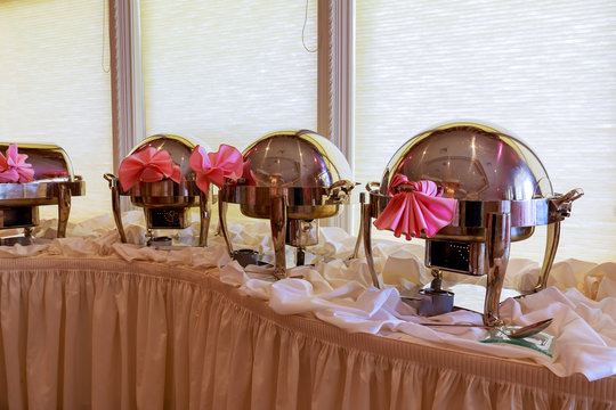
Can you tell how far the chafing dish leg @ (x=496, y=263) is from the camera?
~1.49 metres
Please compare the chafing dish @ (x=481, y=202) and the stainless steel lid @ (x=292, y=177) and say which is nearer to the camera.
the chafing dish
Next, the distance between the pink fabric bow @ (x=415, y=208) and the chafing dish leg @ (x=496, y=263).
~0.21 metres
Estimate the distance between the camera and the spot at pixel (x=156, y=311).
~2.20 metres
